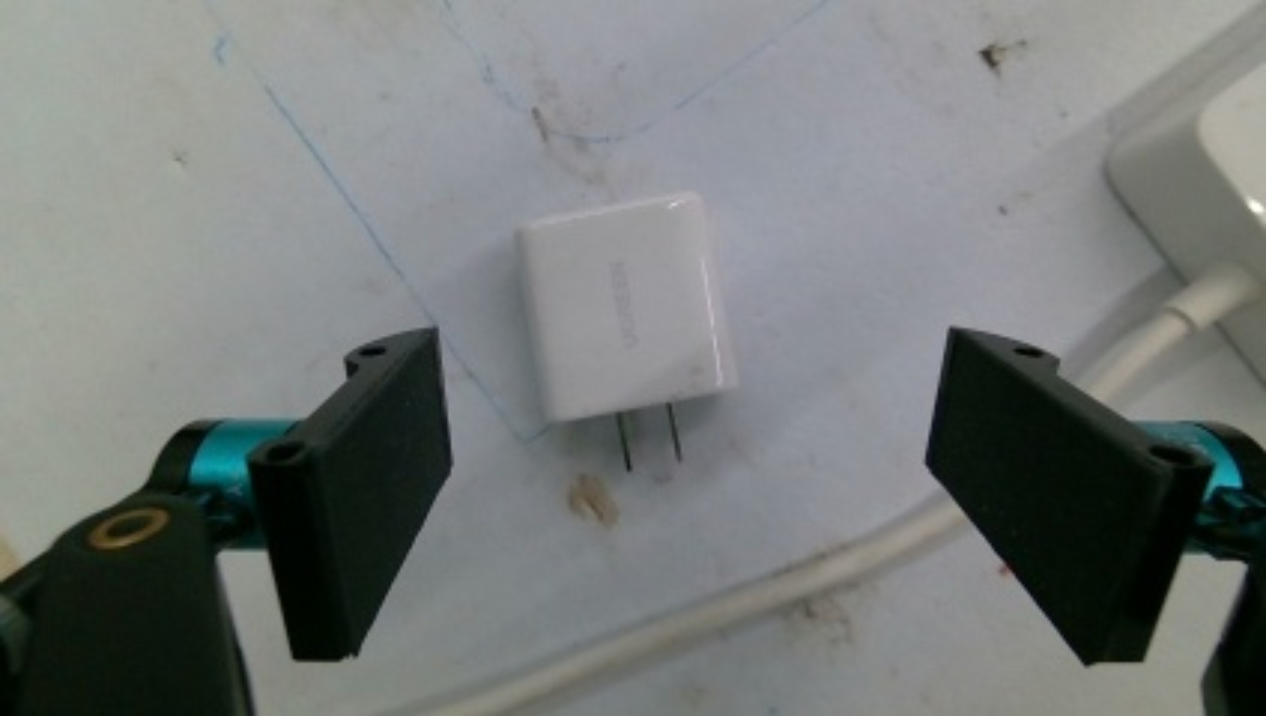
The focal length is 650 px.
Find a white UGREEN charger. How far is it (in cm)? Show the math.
Location: (622, 290)
Edges: (535, 352), (723, 318)
Size in the image = sqrt((723 - 535)^2 + (352 - 318)^2) = 191 px
True size: about 4.5 cm
Distance from the camera = focal length * true size / size in the image = 650 * 4.5 / 191 = 15.3 cm
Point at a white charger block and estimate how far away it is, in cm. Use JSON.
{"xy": [1189, 156], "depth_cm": 15.2}
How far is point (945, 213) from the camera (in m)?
0.178
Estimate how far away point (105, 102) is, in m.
0.186
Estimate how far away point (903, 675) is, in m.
0.173
